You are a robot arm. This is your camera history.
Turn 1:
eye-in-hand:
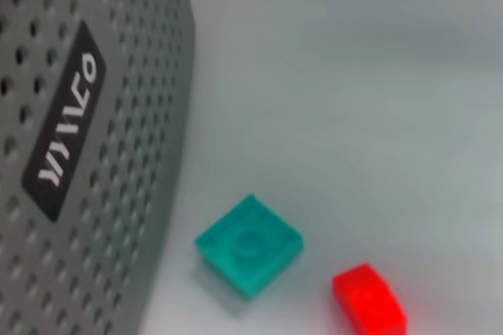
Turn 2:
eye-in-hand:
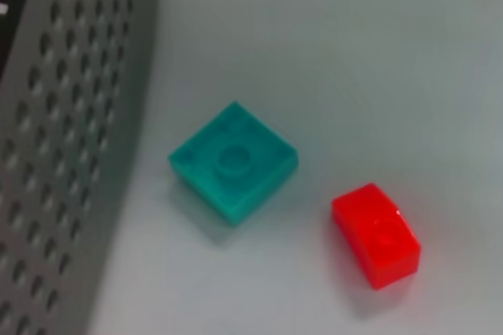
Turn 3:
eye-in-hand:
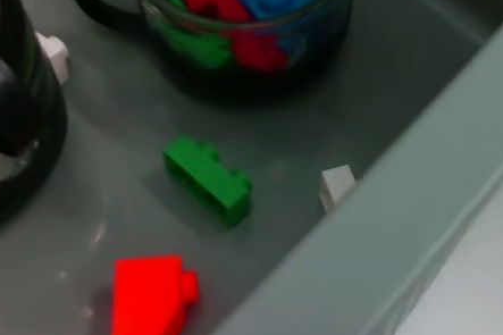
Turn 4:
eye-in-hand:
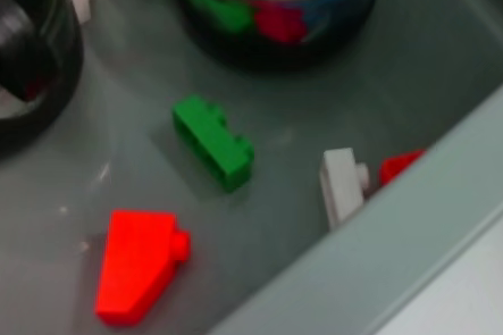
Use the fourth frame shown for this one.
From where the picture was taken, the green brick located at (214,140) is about 21.3 cm away.
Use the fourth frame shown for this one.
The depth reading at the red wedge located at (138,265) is 19.4 cm.
